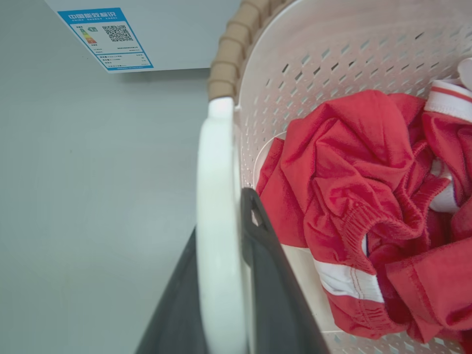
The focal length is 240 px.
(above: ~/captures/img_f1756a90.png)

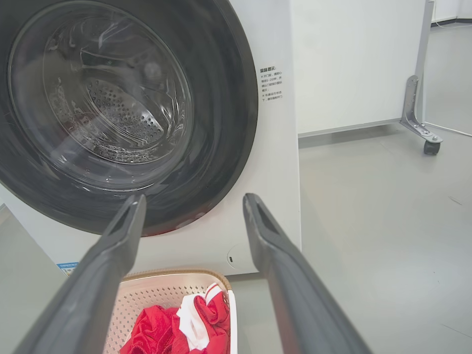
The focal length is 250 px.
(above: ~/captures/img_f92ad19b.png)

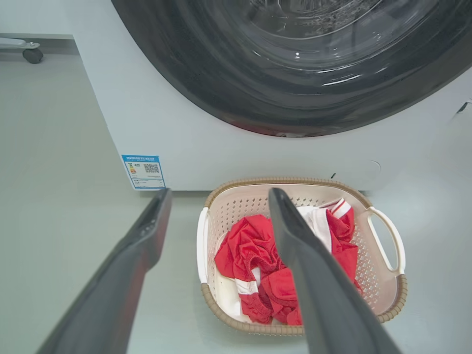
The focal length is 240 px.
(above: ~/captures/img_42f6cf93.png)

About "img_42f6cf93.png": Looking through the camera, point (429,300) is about 50.8 cm away.
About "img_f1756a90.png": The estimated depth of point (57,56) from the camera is 30.2 cm.
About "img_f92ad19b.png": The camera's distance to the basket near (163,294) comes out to 51.8 cm.
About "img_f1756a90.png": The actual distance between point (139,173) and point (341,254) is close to 23.9 cm.
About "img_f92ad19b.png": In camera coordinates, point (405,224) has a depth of 72.8 cm.
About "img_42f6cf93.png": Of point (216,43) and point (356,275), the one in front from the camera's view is point (216,43).
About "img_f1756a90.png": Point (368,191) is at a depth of 15.6 cm.
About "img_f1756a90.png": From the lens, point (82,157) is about 29.8 cm away.
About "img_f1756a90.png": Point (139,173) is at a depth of 29.2 cm.
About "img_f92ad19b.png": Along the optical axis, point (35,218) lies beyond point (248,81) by 11.5 cm.
